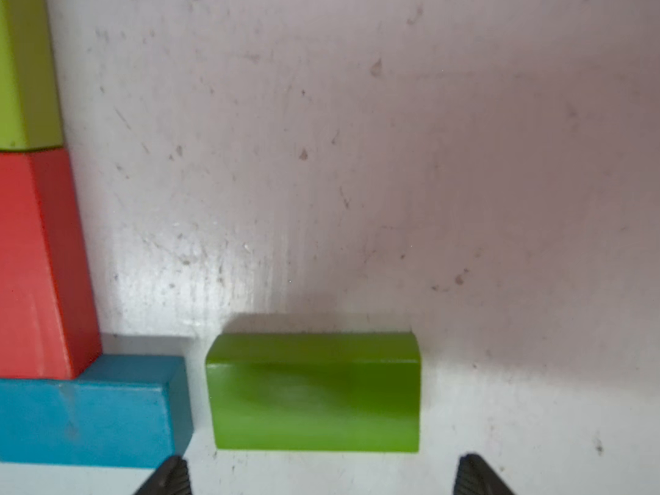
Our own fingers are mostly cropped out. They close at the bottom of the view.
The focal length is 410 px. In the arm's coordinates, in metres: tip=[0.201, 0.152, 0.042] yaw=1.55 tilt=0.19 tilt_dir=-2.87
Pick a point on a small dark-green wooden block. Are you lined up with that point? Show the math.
Small dark-green wooden block: at (312, 392)
Where the gripper would land: (336, 414)
Offset right in the picture: about -0.007 m
Offset up in the picture: about 0.006 m
Picture right, in the arm's axes = (cos(yaw), sin(yaw)) = (cos(1.55), sin(1.55)) = (0.021, 1.000)
Picture up, in the arm's axes = (-sin(yaw), cos(yaw)) = (-1.000, 0.021)
Move = offset right * picture right + offset up * picture up = -0.007 * (0.021, 1.000) + 0.006 * (-1.000, 0.021) = (-0.006, -0.007) m
Target = tip + move = (0.201, 0.152) + (-0.006, -0.007) = (0.195, 0.145) m
Distance to move = sqrt((-0.006)^2 + (-0.007)^2) = 0.009 m
Lined up (within 0.02 m)? 0.009 < 0.02, so yes
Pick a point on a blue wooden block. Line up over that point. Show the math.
Blue wooden block: at (77, 418)
Where the gripper would land: (336, 414)
Offset right in the picture: about -0.078 m
Offset up in the picture: about -0.007 m
Picture right, in the arm's axes = (cos(yaw), sin(yaw)) = (cos(1.55), sin(1.55)) = (0.021, 1.000)
Picture up, in the arm's axes = (-sin(yaw), cos(yaw)) = (-1.000, 0.021)
Move = offset right * picture right + offset up * picture up = -0.078 * (0.021, 1.000) + (-0.007) * (-1.000, 0.021) = (0.005, -0.078) m
Target = tip + move = (0.201, 0.152) + (0.005, -0.078) = (0.206, 0.074) m
Distance to move = sqrt(0.005^2 + (-0.078)^2) = 0.078 m
Lined up already (within 0.02 m)? 0.078 >= 0.02, so no
